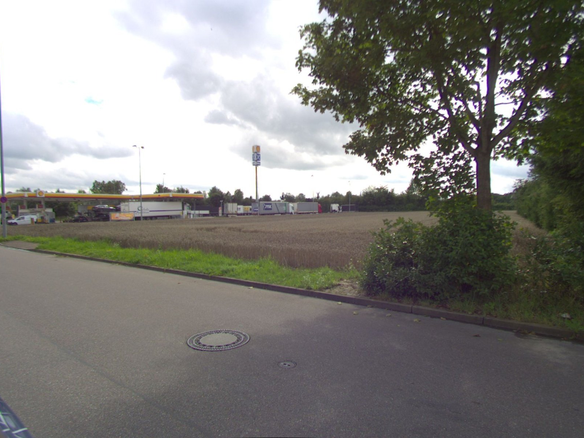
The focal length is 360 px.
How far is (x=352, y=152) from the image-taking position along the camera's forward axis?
725 centimetres

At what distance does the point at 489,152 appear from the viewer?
644cm

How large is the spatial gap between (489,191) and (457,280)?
1.66 meters

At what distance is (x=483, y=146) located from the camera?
21.3 ft

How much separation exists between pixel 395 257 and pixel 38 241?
21389mm

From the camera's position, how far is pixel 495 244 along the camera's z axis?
19.2 ft

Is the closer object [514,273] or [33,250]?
[514,273]

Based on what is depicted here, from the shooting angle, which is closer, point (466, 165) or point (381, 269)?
point (381, 269)

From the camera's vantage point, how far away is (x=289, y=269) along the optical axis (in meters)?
9.29

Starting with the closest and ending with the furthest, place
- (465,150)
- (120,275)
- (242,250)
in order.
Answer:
(465,150) < (120,275) < (242,250)

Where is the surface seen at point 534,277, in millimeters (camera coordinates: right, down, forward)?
(3615, 848, 5564)

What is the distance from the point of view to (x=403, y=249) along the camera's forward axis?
22.7 ft

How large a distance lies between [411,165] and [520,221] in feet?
7.15

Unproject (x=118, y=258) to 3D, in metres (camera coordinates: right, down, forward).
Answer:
(-5.91, 1.32, 12.22)

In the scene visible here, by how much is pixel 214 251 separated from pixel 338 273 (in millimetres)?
5130

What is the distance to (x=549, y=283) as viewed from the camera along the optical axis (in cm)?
552

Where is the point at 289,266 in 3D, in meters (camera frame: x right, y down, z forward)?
(-0.08, 1.23, 9.77)

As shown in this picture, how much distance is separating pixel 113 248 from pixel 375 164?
35.8ft

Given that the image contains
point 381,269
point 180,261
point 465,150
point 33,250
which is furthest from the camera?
point 33,250

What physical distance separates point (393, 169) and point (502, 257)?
2735 mm

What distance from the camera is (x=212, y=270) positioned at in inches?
363

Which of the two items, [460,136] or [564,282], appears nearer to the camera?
[564,282]

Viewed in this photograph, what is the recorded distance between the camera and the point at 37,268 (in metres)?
11.3
